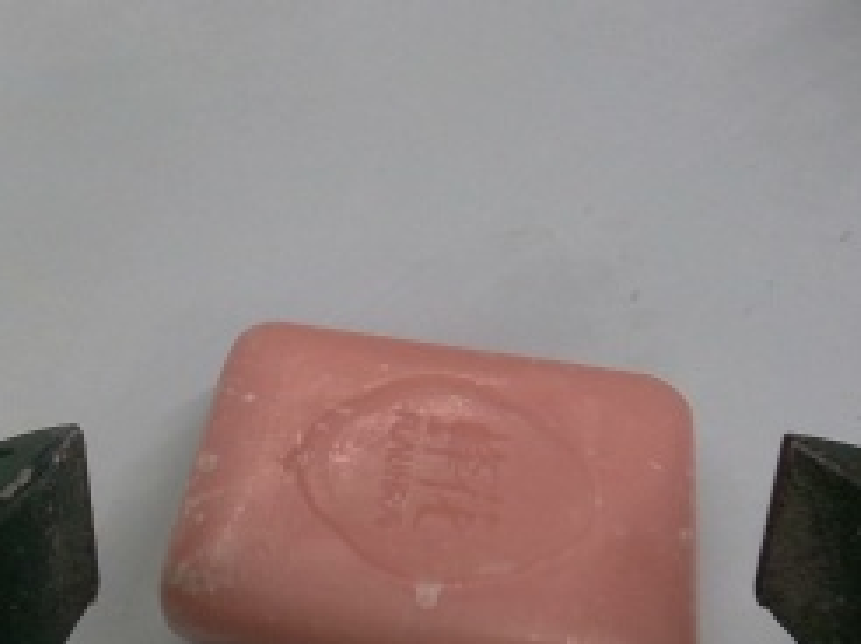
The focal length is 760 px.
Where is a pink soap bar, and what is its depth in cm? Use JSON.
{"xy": [435, 530], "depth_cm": 10.7}
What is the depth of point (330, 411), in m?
0.116
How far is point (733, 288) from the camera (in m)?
0.163
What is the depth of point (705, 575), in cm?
13.3
